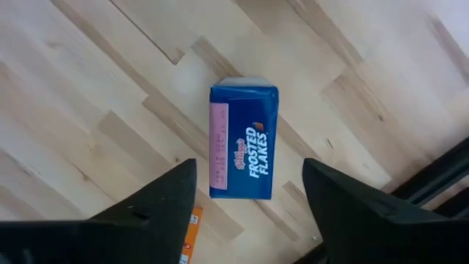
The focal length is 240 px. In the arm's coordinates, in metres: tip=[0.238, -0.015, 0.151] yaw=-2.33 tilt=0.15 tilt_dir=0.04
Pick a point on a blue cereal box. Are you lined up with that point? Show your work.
Blue cereal box: at (243, 96)
Spot straight below the gripper: (258, 150)
Gap right in the picture: about -0.008 m
Gap up in the picture: about 0.031 m
Picture right, in the arm's axes = (cos(yaw), sin(yaw)) = (cos(-2.33), sin(-2.33)) = (-0.688, -0.725)
Picture up, in the arm's axes = (-sin(yaw), cos(yaw)) = (0.725, -0.688)
Move = gap right * picture right + gap up * picture up = -0.008 * (-0.688, -0.725) + 0.031 * (0.725, -0.688) = (0.028, -0.016) m
Target = tip + move = (0.238, -0.015) + (0.028, -0.016) = (0.266, -0.031) m
Distance to move = sqrt(0.028^2 + (-0.016)^2) = 0.032 m
Lined up (within 0.02 m)? 0.032 >= 0.02, so no
